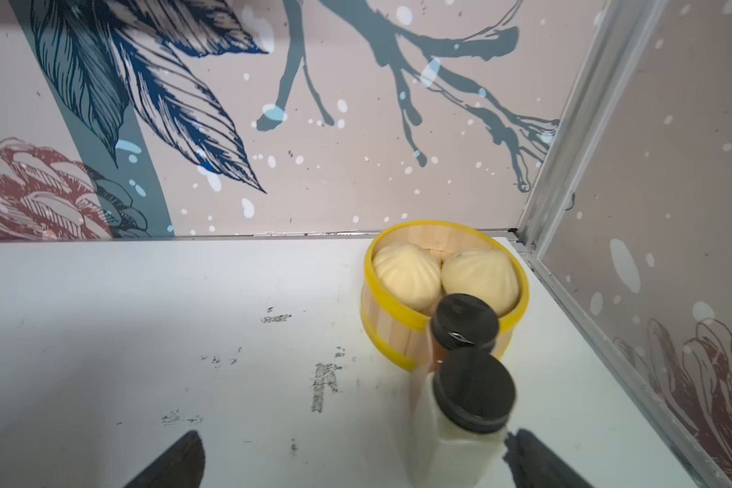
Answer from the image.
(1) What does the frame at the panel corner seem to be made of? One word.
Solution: Metal
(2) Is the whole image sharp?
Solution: No, it's a bit soft, especially up close.
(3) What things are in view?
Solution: A round yellow-rimmed basket holding two buns, two black-capped bottles, a white surface, patterned wall panels and dark gripper tips.
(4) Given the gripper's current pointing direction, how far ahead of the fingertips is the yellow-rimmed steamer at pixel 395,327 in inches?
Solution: 6.5 inches
